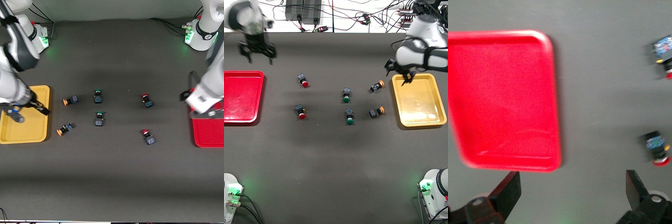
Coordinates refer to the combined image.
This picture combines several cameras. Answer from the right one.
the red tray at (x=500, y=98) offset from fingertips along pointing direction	27.5 centimetres
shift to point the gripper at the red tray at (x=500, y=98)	left: 19.3 centimetres, then up: 7.6 centimetres
